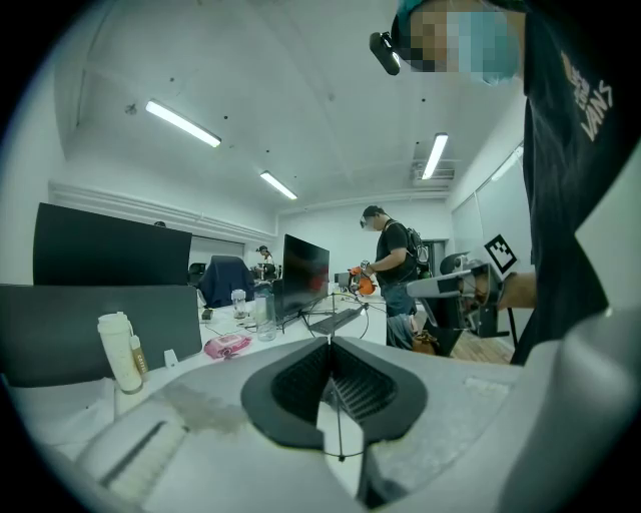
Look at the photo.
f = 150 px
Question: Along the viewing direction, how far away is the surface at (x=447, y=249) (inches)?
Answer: 116 inches.

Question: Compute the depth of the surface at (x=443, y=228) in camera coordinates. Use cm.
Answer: The camera is 292 centimeters from the surface at (x=443, y=228).

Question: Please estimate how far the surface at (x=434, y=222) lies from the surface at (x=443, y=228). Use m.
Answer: roughly 0.25 meters

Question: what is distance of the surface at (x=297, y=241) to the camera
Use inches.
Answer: Maybe 29 inches.

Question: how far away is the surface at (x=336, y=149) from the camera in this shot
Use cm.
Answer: It's about 268 centimeters away.

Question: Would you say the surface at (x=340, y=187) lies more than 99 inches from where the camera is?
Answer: Yes.

